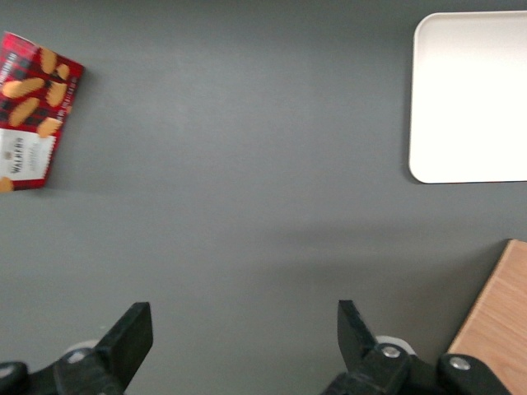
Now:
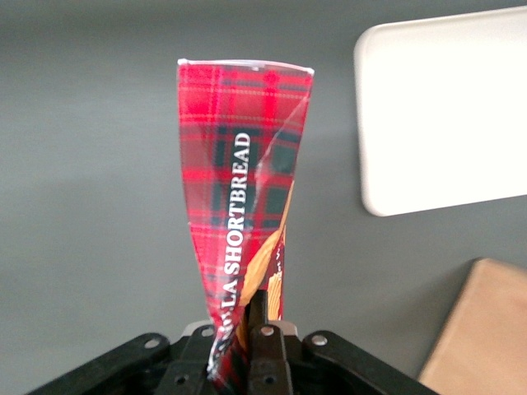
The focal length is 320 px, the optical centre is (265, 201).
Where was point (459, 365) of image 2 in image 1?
[486, 337]
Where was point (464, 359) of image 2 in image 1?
[492, 330]
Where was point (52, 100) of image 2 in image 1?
[157, 48]
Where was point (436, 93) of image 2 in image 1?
[482, 81]
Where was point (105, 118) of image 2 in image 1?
[197, 68]
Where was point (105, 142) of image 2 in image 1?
[193, 88]
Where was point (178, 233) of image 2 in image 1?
[239, 177]
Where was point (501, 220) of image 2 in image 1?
out of view
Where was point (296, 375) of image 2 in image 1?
on the gripper
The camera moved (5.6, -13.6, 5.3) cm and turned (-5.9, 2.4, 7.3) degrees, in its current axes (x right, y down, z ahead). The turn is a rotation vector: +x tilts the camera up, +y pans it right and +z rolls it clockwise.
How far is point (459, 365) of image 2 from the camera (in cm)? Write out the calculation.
Same point in image 1: (486, 337)
Lens distortion: small
Corrected for the turn = (486, 337) rotated by (5.9, -2.4, -7.3) degrees = (473, 270)
Shift in y = 270 − 365 = -95 px
Pixels from centre = 270 − 201 = 69 px
Depth = (focal length × move down − pixels from centre × move ahead) ÷ shift = (320 × (-13.6) − 69 × 5.3) ÷ (-95) = (-4352 − 365.7) ÷ (-95) = -4717.7 ÷ (-95) = 49.7 cm
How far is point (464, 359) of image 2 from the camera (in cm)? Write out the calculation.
Same point in image 1: (492, 330)
Lens distortion: small
Corrected for the turn = (492, 330) rotated by (5.9, -2.4, -7.3) degrees = (478, 263)
Shift in y = 263 − 359 = -96 px
Pixels from centre = 263 − 201 = 62 px
Depth = (focal length × move down − pixels from centre × move ahead) ÷ shift = (320 × (-13.6) − 62 × 5.3) ÷ (-96) = (-4352 − 328.6) ÷ (-96) = -4680.6 ÷ (-96) = 48.8 cm
